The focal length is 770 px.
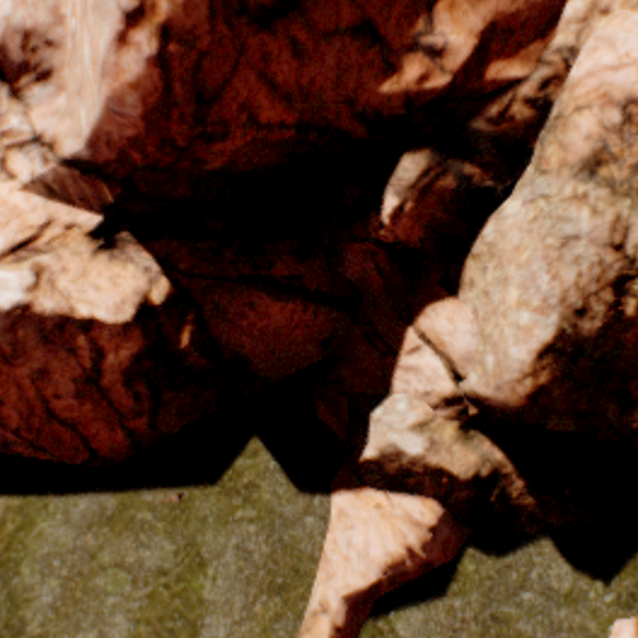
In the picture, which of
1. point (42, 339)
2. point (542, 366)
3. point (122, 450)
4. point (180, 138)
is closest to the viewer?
point (542, 366)

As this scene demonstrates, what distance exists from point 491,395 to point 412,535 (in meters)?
2.25

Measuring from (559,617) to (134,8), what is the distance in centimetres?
912

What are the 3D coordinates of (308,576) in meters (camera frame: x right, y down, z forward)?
(-0.13, 3.56, 11.06)

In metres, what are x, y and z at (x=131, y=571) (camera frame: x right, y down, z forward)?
(-2.82, 3.78, 12.09)

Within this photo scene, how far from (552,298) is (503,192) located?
2118mm

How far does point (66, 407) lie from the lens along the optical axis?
12209 mm

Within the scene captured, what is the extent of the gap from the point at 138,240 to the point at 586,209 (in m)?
6.61

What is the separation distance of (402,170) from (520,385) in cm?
333

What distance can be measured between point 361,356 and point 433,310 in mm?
1313

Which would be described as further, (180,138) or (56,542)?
(56,542)

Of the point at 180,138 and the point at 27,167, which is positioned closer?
the point at 180,138

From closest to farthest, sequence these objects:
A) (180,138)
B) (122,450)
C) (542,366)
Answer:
(542,366) → (180,138) → (122,450)

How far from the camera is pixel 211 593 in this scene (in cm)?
1154

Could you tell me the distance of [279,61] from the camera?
9.76 m

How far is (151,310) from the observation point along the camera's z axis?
11.4m

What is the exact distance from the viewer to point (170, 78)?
9.17 metres

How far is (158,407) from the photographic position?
472 inches

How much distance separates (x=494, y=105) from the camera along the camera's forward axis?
1016 cm

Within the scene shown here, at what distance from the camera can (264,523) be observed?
37.7 ft

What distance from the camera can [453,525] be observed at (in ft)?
33.9

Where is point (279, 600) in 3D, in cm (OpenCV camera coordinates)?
(-54, 391, 1114)

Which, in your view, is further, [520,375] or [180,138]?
[180,138]
